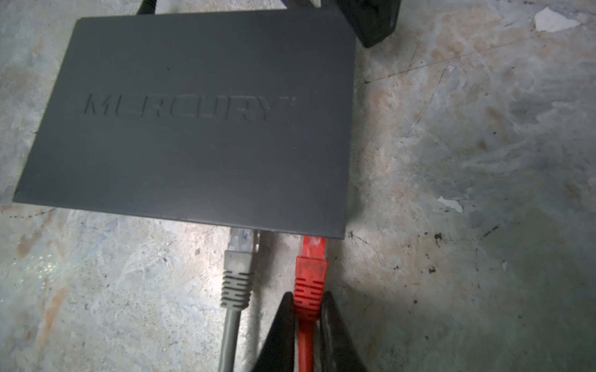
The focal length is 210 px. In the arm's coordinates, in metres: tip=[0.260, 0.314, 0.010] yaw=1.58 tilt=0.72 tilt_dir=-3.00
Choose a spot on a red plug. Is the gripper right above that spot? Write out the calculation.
Red plug: pixel (311, 262)
Where the gripper would land: (304, 302)
Error right in the picture ≈ 0.004 m
Error up in the picture ≈ 0.017 m
Picture right, in the arm's axes = (cos(yaw), sin(yaw)) = (cos(1.58), sin(1.58)) = (-0.009, 1.000)
Picture up, in the arm's axes = (-sin(yaw), cos(yaw)) = (-1.000, -0.009)
Move = error right × picture right + error up × picture up = 0.004 × (-0.009, 1.000) + 0.017 × (-1.000, -0.009) = (-0.017, 0.004) m
Target = tip + move = (0.260, 0.314) + (-0.017, 0.004) = (0.243, 0.318) m
Length of the move = √((-0.017)² + 0.004²) = 0.017 m
Lined up (within 0.02 m)? 0.017 < 0.02, so yes
